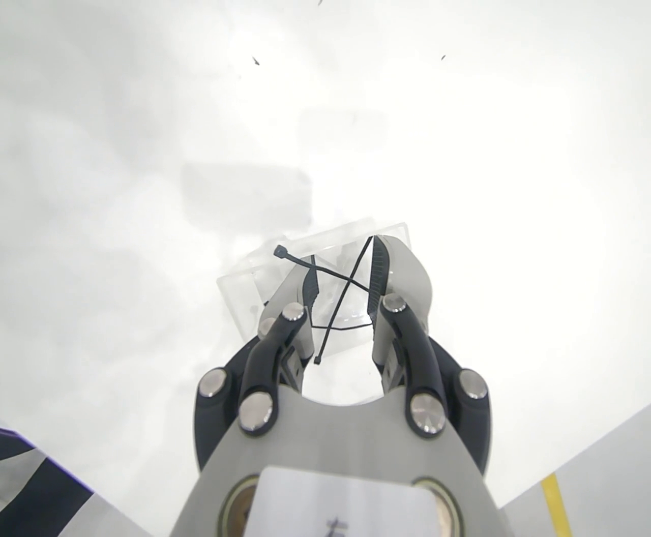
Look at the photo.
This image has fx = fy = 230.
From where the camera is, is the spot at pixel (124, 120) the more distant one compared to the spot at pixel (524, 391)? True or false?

false

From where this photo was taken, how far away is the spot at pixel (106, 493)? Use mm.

160

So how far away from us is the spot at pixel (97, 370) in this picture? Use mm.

143

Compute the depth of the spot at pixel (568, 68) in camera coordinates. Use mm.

156

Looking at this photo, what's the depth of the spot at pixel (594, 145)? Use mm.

171

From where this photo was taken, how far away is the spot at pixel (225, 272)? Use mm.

145

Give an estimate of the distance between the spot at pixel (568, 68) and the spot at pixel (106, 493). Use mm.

444

